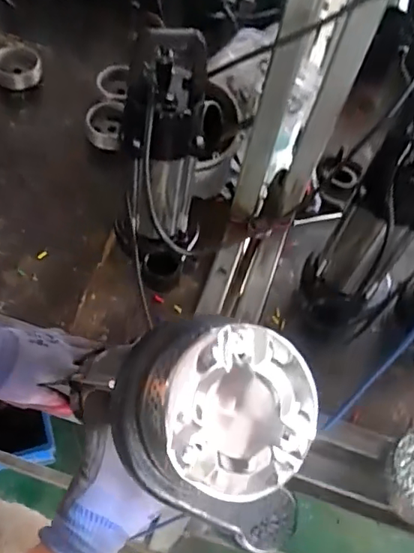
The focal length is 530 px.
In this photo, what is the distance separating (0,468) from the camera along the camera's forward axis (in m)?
1.285

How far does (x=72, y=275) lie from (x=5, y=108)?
395mm

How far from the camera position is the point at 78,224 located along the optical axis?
0.854 metres

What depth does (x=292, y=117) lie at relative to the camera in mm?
882

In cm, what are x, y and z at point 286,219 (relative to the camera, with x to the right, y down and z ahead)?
(11.9, -7.8, 88.8)

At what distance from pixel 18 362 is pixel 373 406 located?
1.613 ft

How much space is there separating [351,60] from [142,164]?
0.264 meters

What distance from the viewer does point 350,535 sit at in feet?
4.512

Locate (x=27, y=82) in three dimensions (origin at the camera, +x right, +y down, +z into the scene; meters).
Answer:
(-0.334, -0.343, 1.037)

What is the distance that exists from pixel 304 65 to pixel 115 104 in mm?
311

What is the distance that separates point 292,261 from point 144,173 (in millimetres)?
304

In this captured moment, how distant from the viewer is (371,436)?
712 millimetres

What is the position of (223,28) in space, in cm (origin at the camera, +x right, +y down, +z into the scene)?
(1.7, -39.5, 100.8)

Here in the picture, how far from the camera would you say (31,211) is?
0.866 metres

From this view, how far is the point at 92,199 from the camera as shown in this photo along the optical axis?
2.938 ft

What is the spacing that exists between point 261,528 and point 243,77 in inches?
28.89

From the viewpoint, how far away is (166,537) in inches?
44.28

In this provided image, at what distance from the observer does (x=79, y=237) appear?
0.830m
